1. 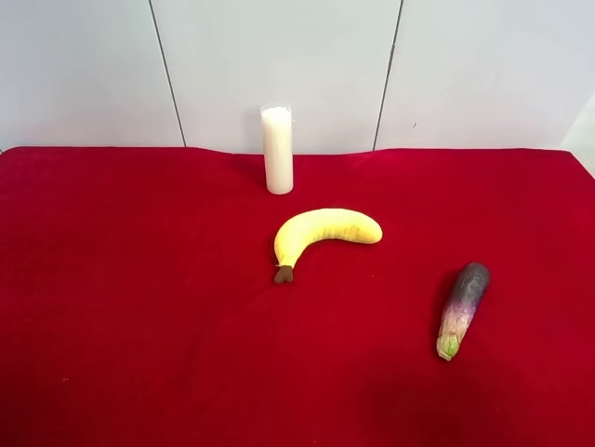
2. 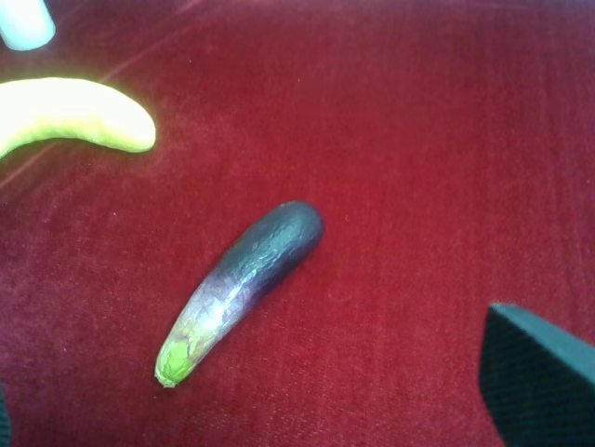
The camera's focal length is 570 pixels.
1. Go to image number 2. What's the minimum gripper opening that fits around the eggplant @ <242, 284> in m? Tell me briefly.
The width across the eggplant @ <242, 284> works out to 0.035 meters.
